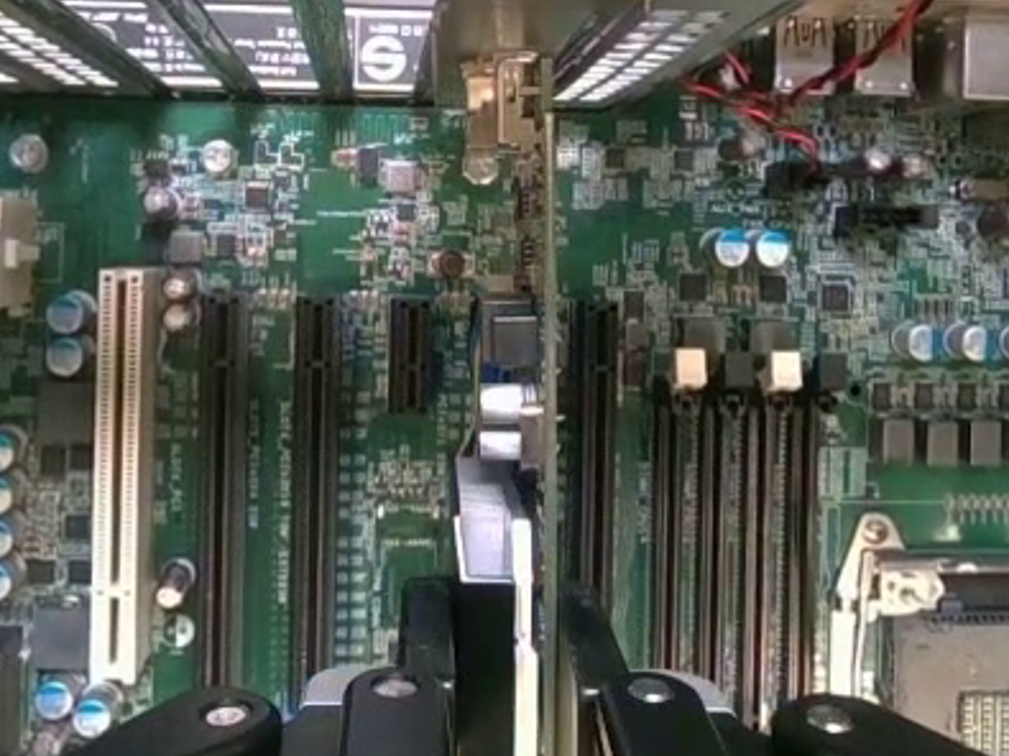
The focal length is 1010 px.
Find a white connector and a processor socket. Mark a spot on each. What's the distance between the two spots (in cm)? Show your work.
White connector: pixel (123, 476), depth ≈ 21.0 cm
Processor socket: pixel (994, 670), depth ≈ 22.9 cm
Gap across the image ≈ 20.1 cm
Depth gap = 22.9 - 21.0 = 1.9 cm
Straight-line distance = sqrt(gap across the image^2 + depth gap^2) = sqrt(20.1^2 + 1.9^2) = 20.2 cm
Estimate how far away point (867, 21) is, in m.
0.216
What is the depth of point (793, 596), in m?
0.227
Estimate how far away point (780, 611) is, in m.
0.227
